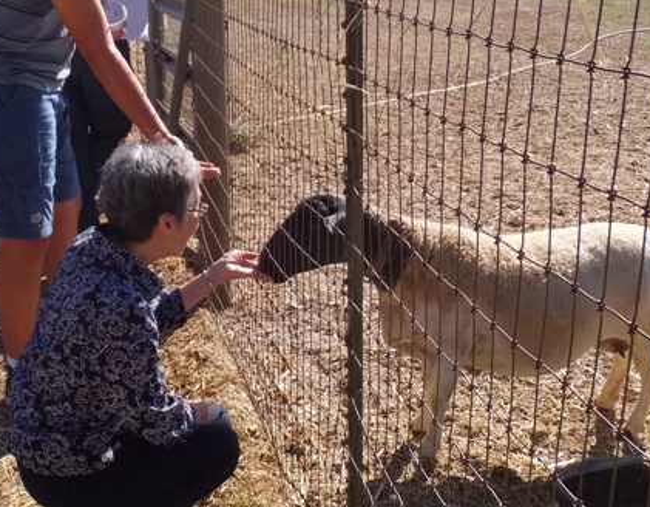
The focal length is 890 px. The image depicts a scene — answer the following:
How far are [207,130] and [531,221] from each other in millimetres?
2494

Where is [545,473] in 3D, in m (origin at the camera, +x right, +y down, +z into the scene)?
(0.94, 0.93, 3.74)

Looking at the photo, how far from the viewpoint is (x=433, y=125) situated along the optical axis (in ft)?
30.9

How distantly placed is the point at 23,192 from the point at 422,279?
1610 millimetres

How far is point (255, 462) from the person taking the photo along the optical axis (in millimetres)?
3690

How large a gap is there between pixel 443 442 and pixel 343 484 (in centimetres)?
65

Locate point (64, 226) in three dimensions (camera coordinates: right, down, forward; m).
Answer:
(-1.12, -0.12, 3.89)

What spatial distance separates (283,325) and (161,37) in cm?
359

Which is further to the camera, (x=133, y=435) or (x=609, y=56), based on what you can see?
(x=609, y=56)

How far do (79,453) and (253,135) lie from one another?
12.2 feet

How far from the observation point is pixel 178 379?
4349 mm

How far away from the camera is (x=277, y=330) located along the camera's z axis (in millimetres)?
4620

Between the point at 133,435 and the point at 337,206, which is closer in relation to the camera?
the point at 133,435

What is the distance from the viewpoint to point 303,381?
429 cm

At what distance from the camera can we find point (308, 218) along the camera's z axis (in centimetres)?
364

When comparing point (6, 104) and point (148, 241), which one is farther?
point (6, 104)

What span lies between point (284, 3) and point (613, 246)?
1751mm

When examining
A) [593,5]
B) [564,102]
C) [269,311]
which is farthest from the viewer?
[593,5]

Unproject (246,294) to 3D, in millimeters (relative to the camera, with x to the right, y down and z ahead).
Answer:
(-434, 227, 4943)

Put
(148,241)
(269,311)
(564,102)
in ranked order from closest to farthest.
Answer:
(148,241), (269,311), (564,102)

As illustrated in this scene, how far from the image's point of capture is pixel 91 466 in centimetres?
275

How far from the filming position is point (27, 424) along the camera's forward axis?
8.92ft

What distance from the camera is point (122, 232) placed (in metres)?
2.61
